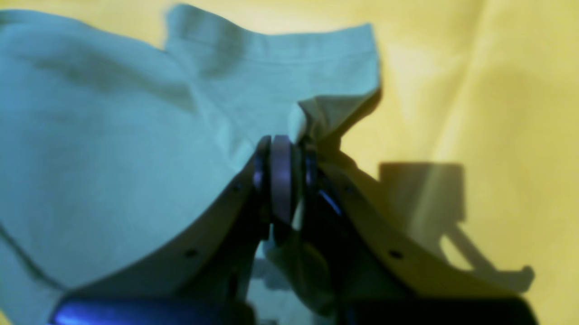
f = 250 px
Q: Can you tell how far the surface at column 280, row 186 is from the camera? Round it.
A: Close to 9 cm.
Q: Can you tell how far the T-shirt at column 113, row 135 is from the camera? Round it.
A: Close to 16 cm.
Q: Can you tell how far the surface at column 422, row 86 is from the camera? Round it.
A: Close to 15 cm.
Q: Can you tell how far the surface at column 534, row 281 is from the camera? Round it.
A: Close to 14 cm.
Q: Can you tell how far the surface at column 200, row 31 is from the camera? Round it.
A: Close to 15 cm.
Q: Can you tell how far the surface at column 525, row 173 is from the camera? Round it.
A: Close to 14 cm.
